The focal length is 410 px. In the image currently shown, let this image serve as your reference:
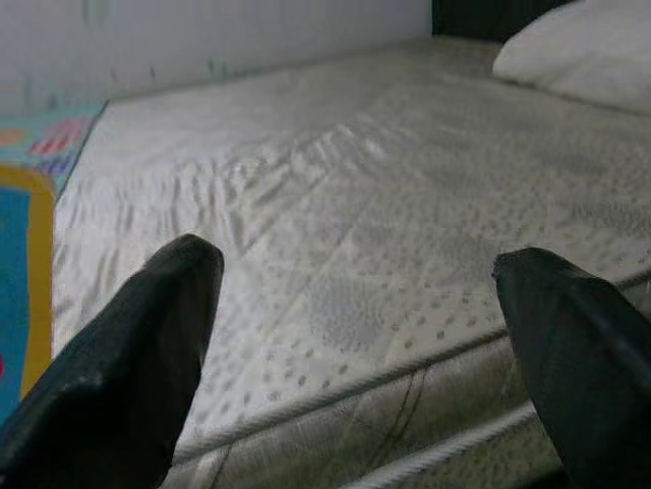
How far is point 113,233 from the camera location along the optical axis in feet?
1.79

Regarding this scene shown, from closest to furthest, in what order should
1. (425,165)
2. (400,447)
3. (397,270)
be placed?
(400,447) → (397,270) → (425,165)

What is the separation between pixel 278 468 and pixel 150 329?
0.822 ft

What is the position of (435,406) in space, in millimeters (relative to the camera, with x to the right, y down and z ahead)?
(79, 120, 296)

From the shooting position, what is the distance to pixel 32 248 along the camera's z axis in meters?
0.24

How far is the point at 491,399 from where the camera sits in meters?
0.31

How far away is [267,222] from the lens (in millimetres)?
512

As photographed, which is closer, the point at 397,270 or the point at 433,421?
the point at 433,421

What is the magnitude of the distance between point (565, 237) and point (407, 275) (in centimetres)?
16.3

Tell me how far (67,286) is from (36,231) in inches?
9.83

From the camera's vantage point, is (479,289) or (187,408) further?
(479,289)

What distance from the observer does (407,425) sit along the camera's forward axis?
292mm

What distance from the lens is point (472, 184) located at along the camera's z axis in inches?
20.66

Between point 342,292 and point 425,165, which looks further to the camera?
point 425,165

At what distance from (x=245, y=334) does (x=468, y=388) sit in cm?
18.0

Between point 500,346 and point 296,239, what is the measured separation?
241 mm

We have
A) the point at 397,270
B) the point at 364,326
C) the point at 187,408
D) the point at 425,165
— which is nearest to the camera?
the point at 187,408

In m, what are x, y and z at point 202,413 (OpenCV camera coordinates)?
(-0.086, 0.122, 0.291)

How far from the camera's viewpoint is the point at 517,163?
56.2cm

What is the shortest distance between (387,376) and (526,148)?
1.499 feet

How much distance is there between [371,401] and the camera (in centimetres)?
28.8

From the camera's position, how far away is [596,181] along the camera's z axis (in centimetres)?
49.1

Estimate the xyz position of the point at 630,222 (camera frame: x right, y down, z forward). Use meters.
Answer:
(0.305, -0.016, 0.414)
